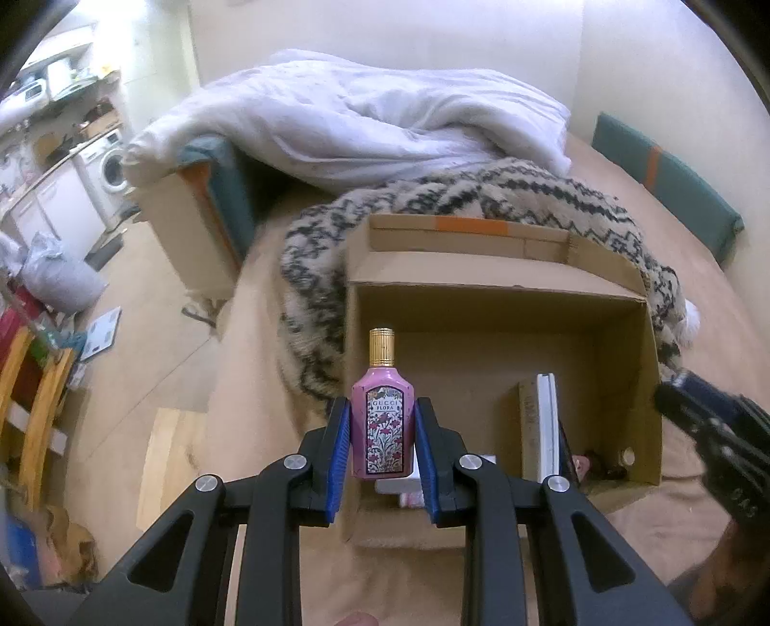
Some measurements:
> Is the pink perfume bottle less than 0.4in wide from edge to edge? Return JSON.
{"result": false}
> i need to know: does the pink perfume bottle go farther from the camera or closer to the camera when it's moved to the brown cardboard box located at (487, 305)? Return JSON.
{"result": "farther"}
